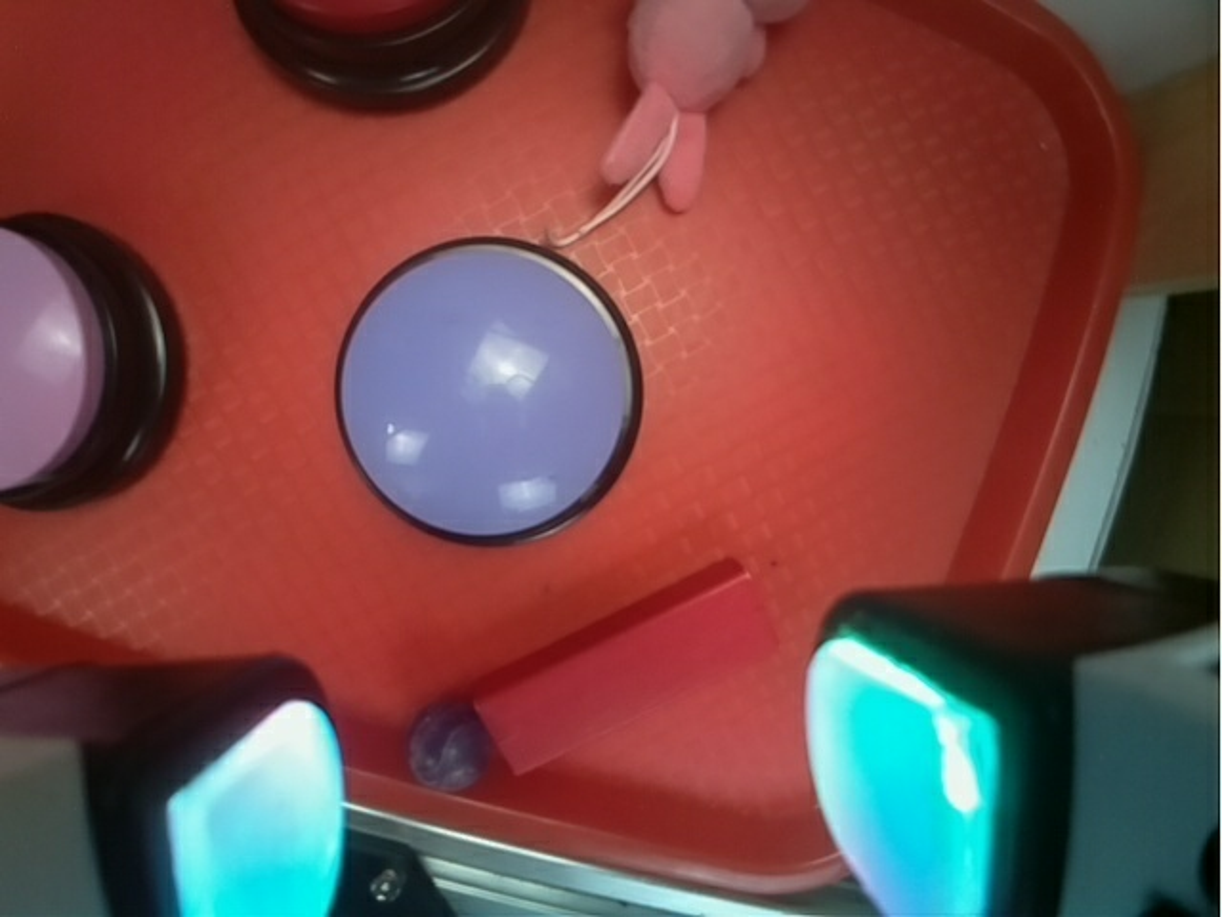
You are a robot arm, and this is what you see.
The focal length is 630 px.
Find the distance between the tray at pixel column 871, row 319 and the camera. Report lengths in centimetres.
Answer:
Roughly 18.8 cm.
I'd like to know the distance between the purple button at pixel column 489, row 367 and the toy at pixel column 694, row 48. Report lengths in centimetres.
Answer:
Roughly 9.4 cm.
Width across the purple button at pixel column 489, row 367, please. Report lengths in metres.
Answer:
Roughly 0.073 m.
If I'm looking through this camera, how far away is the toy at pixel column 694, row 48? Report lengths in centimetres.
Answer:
Roughly 15.0 cm.
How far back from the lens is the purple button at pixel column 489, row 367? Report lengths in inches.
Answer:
Roughly 5.9 in.
